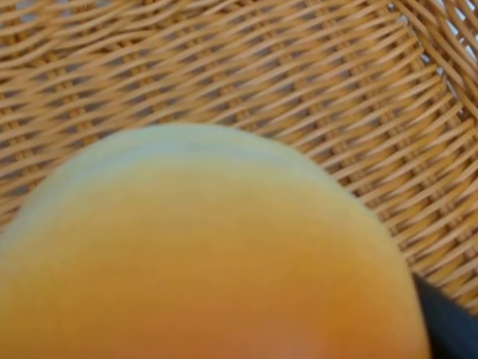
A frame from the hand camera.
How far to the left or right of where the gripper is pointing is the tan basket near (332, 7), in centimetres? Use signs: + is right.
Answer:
+6.2
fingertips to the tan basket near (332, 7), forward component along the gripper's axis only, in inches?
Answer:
6.4
